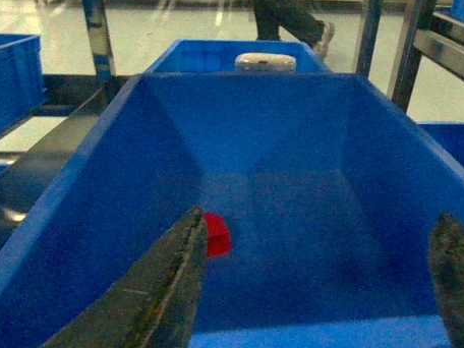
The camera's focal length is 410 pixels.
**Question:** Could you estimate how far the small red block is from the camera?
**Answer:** Depth: 0.487 meters.

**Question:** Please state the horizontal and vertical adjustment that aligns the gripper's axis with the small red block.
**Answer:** Move 0.091 meters left and 0.282 meters down.

